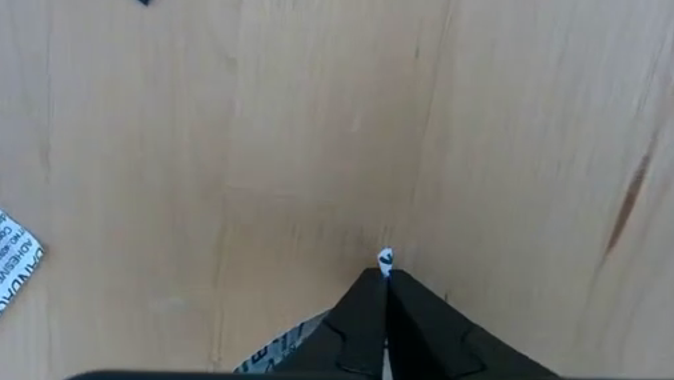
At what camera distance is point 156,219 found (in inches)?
4.30

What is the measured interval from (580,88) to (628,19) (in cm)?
1.7

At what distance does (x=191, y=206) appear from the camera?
108mm

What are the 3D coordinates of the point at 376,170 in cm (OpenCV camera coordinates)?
(0.9, -0.5, 10.3)

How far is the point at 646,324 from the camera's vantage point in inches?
4.09

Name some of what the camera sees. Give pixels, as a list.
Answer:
- clear packet (279, 355)

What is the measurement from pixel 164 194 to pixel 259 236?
26mm

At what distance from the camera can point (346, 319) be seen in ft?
0.246

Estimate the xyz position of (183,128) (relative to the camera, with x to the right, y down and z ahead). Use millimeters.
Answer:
(-37, -15, 105)

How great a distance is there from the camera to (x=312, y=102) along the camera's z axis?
102 mm

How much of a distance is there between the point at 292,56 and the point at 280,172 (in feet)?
0.089

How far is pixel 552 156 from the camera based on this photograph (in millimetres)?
100

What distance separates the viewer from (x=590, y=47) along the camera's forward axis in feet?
0.314

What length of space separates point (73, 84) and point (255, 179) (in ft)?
0.162

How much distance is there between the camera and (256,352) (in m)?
0.113
